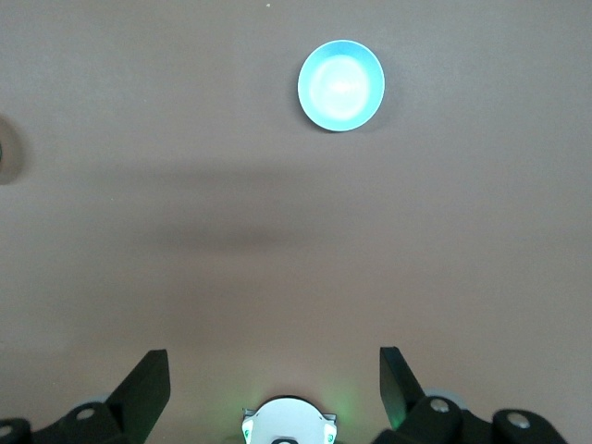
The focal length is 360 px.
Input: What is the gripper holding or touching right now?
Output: Nothing, it's empty
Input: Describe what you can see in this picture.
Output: A light blue bowl sits on a plain greyish surface, with two black gripper fingers and a white rounded part at the bottom edge and a dark-centred object just showing at the left edge.
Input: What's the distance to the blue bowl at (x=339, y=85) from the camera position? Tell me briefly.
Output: Roughly 53.4 centimetres.
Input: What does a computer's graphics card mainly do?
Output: Renders images for the display
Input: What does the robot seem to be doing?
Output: It isn't certain, but the open gripper may be about to reach for an item on the surface.
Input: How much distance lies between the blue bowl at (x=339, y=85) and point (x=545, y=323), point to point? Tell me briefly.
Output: Approximately 54.6 centimetres.
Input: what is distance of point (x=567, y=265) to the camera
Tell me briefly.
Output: 59.6 centimetres, roughly.
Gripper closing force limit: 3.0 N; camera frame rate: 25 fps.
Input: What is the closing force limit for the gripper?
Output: The gripper's closing force limit is 3.0 N.
